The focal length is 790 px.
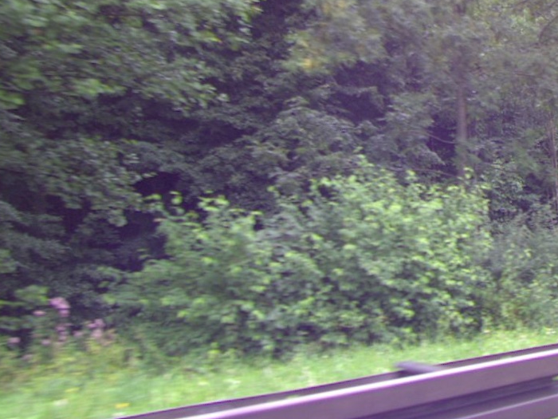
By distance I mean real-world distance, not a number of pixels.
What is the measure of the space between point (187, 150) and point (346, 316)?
15566 mm

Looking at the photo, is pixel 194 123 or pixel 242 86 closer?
pixel 242 86

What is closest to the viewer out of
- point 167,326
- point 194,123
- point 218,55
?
point 167,326

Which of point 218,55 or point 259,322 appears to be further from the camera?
point 218,55

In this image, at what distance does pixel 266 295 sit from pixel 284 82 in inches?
545

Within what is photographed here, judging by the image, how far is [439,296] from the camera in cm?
980

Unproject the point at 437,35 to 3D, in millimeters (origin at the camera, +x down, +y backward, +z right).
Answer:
(-2449, -11392, 2332)

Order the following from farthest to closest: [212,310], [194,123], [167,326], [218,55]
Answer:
[194,123], [218,55], [167,326], [212,310]

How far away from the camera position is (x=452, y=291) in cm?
1074

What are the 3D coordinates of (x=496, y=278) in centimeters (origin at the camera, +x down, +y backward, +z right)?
(96, -1100, 310)

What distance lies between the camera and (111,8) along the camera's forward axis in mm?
9395

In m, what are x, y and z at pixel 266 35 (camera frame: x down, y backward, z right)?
(-5.40, -25.79, -0.35)

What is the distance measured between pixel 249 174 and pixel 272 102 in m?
2.68

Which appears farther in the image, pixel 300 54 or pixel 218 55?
pixel 218 55

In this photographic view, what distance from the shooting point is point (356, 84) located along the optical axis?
1048 inches

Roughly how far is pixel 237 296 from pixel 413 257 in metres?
2.21

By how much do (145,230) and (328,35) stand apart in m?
14.5

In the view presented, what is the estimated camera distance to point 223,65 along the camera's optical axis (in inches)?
976

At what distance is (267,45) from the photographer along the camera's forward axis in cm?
2509

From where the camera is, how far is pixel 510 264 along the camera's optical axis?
38.7 feet

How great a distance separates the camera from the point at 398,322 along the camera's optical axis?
1051cm

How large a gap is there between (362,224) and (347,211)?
4.39ft

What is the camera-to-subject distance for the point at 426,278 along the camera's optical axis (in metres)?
9.72
